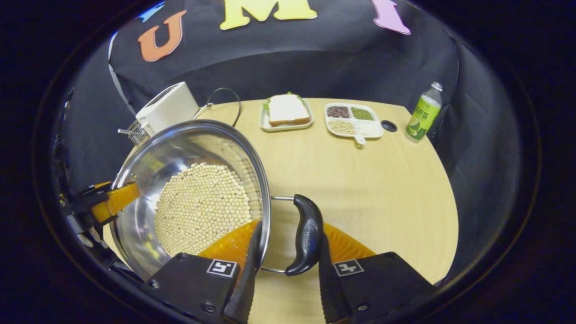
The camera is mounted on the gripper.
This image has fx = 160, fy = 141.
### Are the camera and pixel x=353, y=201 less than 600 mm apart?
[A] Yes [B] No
A

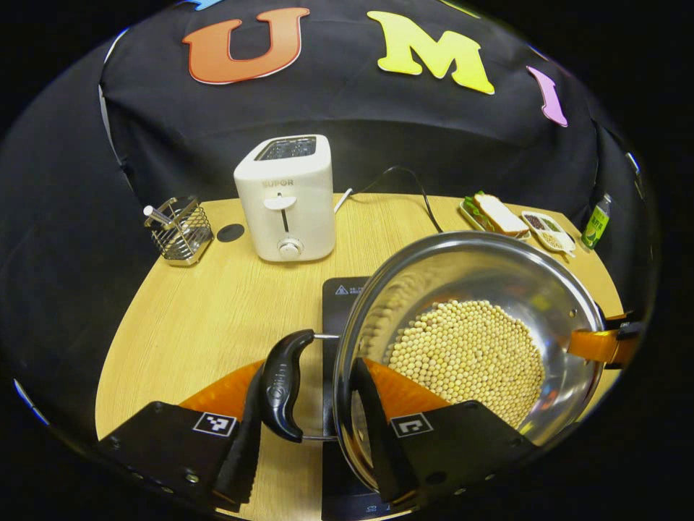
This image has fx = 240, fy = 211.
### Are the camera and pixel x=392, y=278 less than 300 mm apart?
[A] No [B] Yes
B

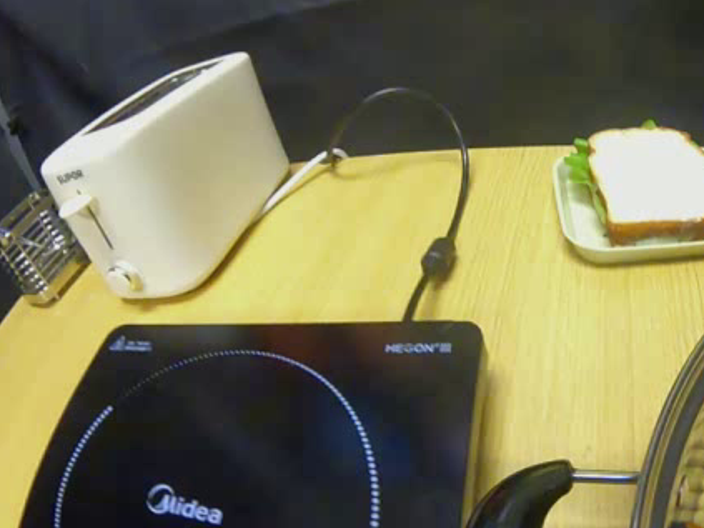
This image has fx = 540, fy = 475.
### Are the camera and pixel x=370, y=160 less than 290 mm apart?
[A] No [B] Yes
A

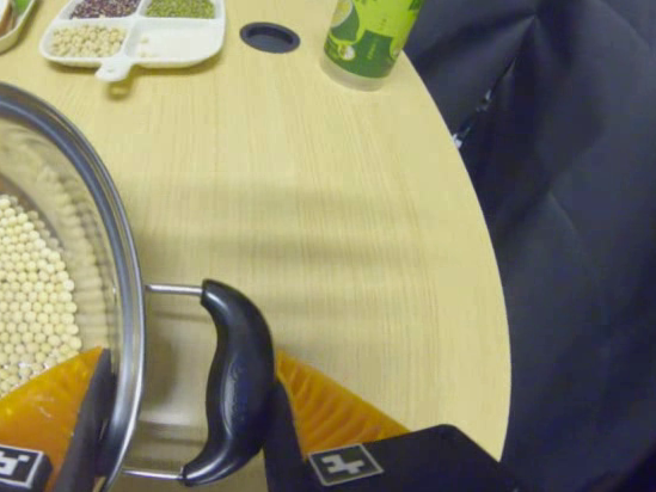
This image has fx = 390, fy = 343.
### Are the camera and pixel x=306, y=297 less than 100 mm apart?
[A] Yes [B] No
B

